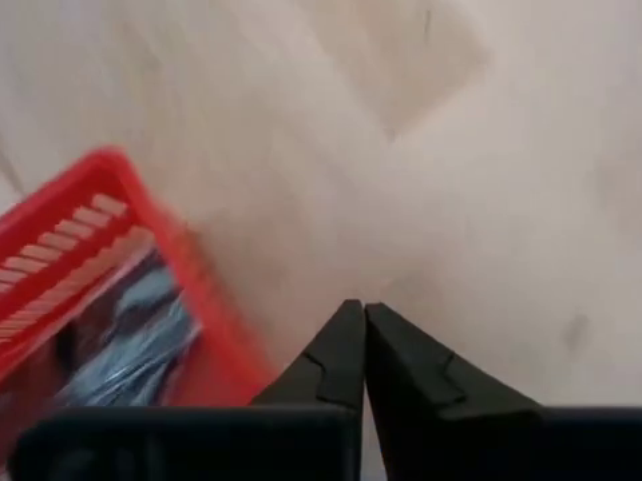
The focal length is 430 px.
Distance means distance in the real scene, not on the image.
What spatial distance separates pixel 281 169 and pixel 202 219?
38mm

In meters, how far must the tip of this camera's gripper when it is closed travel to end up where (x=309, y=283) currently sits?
0.063

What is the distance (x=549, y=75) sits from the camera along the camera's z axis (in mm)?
159

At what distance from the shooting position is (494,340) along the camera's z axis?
157 mm

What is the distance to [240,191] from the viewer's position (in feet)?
0.583

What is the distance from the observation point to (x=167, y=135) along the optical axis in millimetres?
185

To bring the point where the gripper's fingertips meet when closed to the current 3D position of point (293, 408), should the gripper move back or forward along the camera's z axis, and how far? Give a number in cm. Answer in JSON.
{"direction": "back", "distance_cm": 7.2}

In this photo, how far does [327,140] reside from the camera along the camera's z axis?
0.172 meters

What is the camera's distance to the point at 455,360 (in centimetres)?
7.5

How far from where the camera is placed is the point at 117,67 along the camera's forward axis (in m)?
0.192

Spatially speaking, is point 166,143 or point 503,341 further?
point 166,143

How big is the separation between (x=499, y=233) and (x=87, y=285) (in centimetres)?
16.1

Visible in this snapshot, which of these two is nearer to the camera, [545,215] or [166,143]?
[545,215]

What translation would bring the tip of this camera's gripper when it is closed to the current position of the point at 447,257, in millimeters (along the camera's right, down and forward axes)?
(36, -13, 52)

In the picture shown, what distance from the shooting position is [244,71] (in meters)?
0.181

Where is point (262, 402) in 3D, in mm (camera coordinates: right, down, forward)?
(-8, 22, 60)

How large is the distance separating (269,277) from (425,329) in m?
0.062

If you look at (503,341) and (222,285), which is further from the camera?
(222,285)

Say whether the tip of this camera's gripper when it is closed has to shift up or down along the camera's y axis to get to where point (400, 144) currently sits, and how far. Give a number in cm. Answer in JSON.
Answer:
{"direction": "up", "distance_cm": 5.5}

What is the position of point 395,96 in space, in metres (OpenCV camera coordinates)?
(0.028, -0.055, 0.168)

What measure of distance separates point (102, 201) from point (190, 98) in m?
0.062

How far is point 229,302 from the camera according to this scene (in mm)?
175

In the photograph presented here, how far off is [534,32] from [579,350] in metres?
0.114

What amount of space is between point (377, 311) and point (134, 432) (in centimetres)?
6.9

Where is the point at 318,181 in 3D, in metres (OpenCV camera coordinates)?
(-0.001, -0.023, 0.172)
